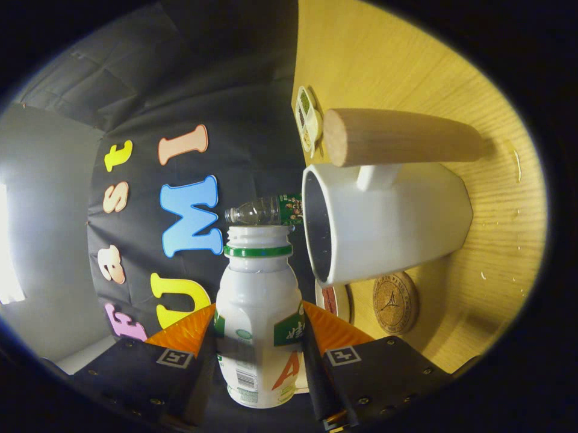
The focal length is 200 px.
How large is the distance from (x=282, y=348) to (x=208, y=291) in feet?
2.434

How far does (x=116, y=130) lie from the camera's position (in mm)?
791

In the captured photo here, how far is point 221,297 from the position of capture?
0.099 m

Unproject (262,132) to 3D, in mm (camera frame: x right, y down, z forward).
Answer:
(-108, -444, 821)

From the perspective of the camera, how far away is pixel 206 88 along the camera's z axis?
766 millimetres

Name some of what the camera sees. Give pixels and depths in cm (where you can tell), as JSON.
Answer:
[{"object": "thick wooden handle", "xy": [401, 144], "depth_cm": 4.5}, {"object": "wooden table", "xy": [389, 54]}, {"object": "round cork coaster", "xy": [395, 302], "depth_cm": 14.9}, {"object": "white cup", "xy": [401, 222], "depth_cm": 7.2}, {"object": "white juice bottle", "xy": [257, 301], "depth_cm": 9.2}, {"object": "small clear plastic bottle", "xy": [260, 210]}]

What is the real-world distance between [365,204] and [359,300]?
24.1 centimetres

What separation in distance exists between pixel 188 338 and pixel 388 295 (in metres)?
0.179

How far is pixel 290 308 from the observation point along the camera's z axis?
99 millimetres

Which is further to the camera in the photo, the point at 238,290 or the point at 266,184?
the point at 266,184

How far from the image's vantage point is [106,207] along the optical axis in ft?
2.524

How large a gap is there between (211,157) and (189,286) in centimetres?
65.9

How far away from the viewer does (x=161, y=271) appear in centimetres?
71.5

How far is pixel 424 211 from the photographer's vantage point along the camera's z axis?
0.073 meters

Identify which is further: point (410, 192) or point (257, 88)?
point (257, 88)

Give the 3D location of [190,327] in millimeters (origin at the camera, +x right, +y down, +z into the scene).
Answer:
(-55, 75, 87)

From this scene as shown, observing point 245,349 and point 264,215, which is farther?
point 264,215

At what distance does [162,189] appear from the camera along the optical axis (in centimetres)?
78.5
